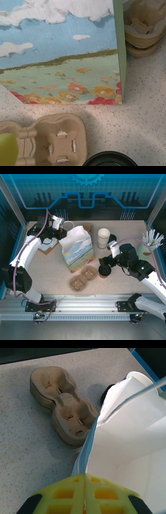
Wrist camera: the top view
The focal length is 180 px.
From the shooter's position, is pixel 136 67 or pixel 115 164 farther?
pixel 136 67

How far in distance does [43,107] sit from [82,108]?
0.278 feet

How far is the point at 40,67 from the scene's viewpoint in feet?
0.933

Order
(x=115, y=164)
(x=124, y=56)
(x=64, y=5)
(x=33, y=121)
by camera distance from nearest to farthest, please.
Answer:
(x=64, y=5), (x=115, y=164), (x=124, y=56), (x=33, y=121)

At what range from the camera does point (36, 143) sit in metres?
0.325

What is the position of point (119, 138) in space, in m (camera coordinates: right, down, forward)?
(0.069, 0.103, 0.343)

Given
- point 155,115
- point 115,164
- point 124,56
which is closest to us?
point 115,164

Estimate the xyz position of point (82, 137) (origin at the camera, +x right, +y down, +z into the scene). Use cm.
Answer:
(0.0, 9.0, 31.1)

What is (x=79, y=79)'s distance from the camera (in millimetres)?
303

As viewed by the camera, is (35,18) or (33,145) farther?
(33,145)

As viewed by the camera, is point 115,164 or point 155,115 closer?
point 115,164

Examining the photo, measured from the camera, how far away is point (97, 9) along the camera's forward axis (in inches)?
7.56

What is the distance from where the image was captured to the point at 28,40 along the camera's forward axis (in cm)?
23.4

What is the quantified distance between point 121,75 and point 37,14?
0.154 m

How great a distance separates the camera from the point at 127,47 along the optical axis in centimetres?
36.9

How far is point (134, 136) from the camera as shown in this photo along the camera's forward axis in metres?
0.340

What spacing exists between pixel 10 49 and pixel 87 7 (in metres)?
0.125

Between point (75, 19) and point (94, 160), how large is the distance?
181 mm

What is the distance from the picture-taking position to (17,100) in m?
0.413

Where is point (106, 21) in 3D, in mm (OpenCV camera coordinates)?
(27, -69, 203)

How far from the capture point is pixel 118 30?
231 millimetres

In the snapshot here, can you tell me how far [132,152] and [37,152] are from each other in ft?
0.546

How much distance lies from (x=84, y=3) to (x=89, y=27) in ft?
0.103
